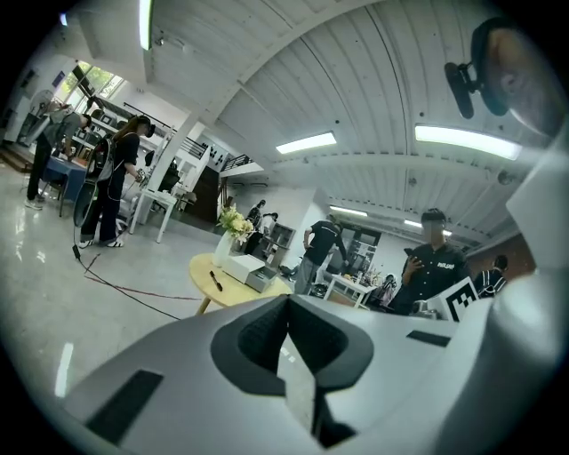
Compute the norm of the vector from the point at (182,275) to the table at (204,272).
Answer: 139cm
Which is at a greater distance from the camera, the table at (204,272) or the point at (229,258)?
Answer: the point at (229,258)
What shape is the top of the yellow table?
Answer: Round
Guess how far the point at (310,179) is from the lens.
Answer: 384cm
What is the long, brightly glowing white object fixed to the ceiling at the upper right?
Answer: A ceiling light
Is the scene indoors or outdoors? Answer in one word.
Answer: Indoors
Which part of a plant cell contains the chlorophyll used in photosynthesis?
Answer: The chloroplast
